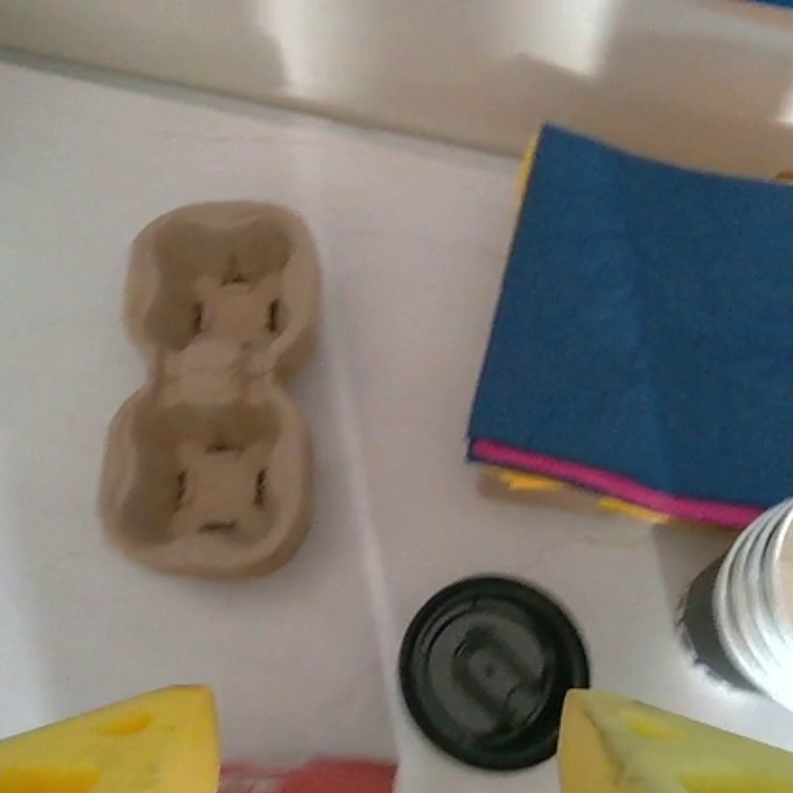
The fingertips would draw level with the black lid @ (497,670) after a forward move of 21.0 centimeters.
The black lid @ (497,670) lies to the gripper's right.
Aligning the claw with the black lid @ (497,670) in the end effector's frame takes 5.3 centimeters right and 18.4 centimeters down.
